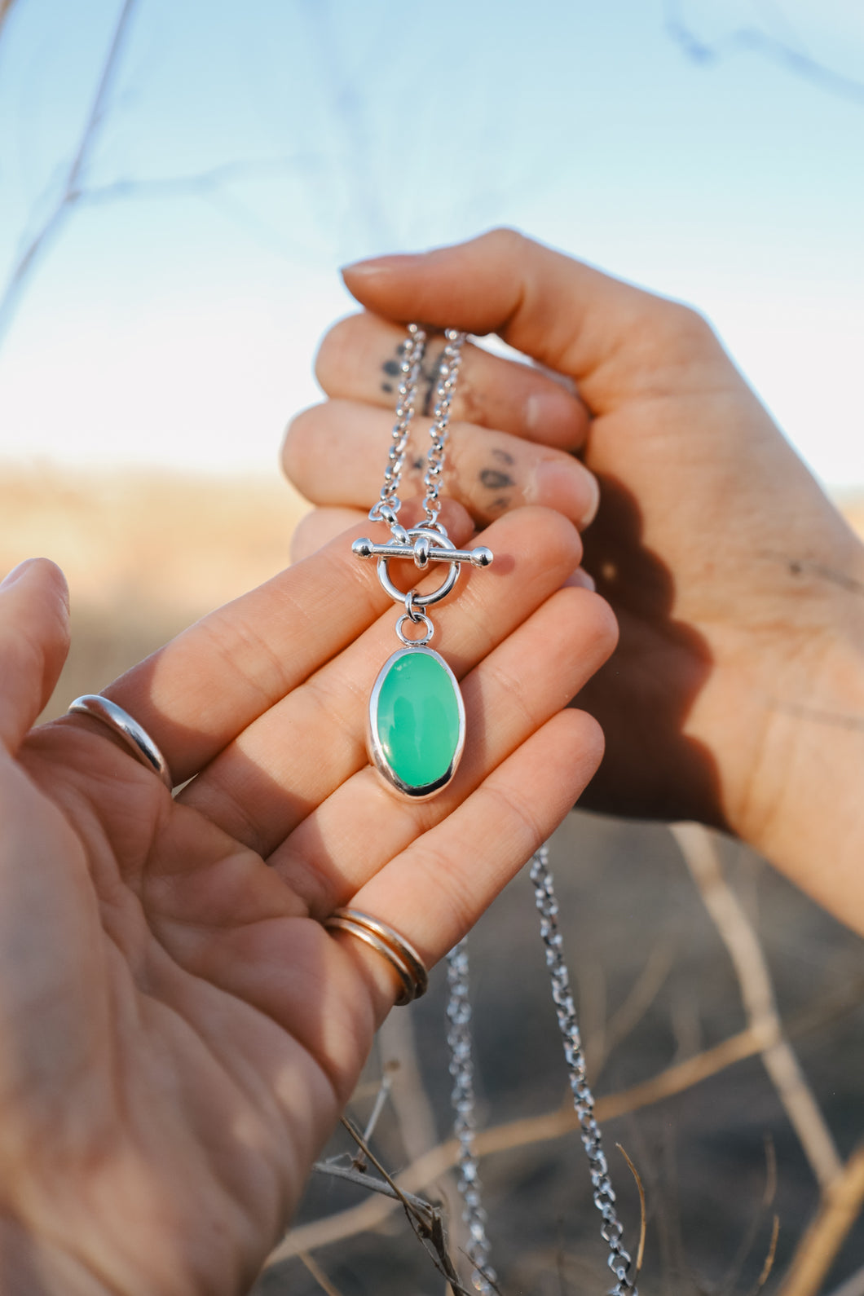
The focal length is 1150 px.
Q1. Would you say the green oval stone is wider than 30 mm?
A: No B: Yes
A1. A: No

Q2. how wide would u say the silver bezel setting is
A: 16 mm B: 34 mm
A2. A: 16 mm

Q3. Okay, and how long is the toggle clasp?
A3. 24 mm

Q4. Give the true size of the green oval stone along its longest axis.
A: 74 mm B: 24 mm C: 13 mm D: 42 mm
A4. B: 24 mm

Q5. Need the silver bezel setting's length.
A: 25 mm B: 14 mm
A5. A: 25 mm

